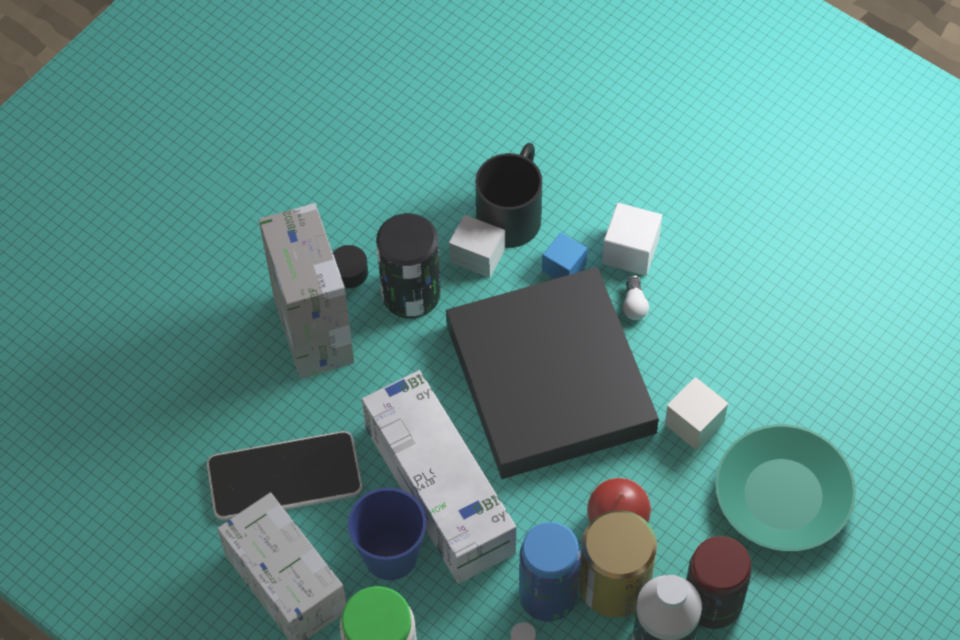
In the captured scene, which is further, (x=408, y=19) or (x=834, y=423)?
(x=408, y=19)

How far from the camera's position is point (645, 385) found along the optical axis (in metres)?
2.24

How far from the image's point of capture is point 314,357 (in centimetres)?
226.1

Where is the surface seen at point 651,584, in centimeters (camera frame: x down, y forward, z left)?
(25.9, 206.2, -16.8)

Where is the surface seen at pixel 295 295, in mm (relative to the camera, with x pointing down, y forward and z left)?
(-25, 2153, 189)

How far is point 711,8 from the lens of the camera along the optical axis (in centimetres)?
253.5

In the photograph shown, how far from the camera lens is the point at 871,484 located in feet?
7.29

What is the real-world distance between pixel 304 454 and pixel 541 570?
0.33 metres

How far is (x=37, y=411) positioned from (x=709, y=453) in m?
0.73

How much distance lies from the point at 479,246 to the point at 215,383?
326mm

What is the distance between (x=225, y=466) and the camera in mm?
2232

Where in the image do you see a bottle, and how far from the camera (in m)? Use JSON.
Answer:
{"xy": [667, 610], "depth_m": 2.033}

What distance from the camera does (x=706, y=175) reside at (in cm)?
241.7

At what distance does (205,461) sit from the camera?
224.4cm

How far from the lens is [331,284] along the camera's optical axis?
215.9 centimetres

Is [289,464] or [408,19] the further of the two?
[408,19]

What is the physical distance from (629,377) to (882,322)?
0.30 m
